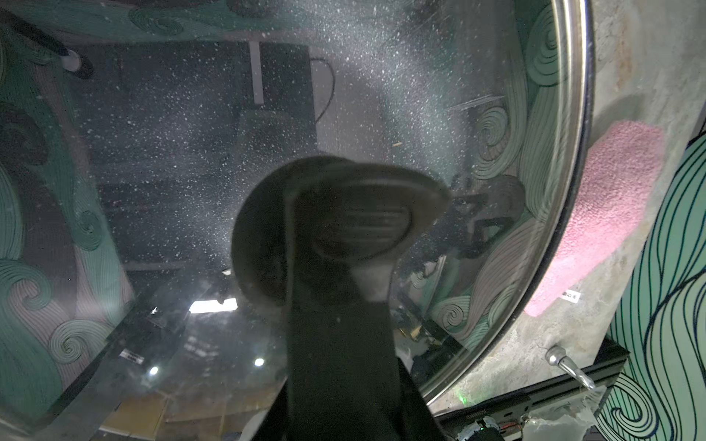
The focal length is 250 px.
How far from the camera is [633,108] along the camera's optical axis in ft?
0.830

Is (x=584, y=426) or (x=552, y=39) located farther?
(x=584, y=426)

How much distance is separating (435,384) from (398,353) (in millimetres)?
30

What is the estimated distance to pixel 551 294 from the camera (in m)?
0.277

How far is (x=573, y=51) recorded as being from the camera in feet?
0.363

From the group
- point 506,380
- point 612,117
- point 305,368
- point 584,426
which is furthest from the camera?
point 584,426

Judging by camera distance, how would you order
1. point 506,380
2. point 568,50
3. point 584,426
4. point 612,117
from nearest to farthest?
point 568,50, point 612,117, point 506,380, point 584,426

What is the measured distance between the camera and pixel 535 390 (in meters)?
0.384

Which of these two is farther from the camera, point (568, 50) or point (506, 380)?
point (506, 380)

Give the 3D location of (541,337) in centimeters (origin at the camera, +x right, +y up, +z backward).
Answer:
(27.3, -14.8, -34.8)

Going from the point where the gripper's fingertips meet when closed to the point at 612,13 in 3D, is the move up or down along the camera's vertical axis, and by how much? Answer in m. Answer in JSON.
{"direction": "up", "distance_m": 0.222}

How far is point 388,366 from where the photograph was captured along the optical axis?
0.222ft

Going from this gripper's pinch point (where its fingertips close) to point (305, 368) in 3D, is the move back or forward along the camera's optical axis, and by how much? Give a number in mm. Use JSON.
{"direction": "back", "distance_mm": 29}

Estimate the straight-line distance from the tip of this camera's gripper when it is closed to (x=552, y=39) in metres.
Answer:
0.160

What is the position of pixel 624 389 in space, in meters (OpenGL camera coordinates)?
(0.492, -0.273, -0.439)

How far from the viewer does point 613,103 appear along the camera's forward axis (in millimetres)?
245

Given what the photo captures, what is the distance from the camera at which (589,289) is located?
0.339 meters

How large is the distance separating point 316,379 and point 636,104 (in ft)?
1.274

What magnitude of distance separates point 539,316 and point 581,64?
0.322 m

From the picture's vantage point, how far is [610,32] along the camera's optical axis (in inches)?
8.61

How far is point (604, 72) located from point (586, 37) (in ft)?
0.636

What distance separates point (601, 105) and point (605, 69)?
0.030 m

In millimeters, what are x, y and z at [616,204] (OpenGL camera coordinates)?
(240, 18, -220)

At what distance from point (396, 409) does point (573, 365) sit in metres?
0.433

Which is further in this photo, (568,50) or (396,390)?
(568,50)

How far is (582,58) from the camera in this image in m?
0.110

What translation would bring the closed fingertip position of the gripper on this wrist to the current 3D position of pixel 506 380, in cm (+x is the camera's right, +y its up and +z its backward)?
(23.2, -16.2, -26.5)
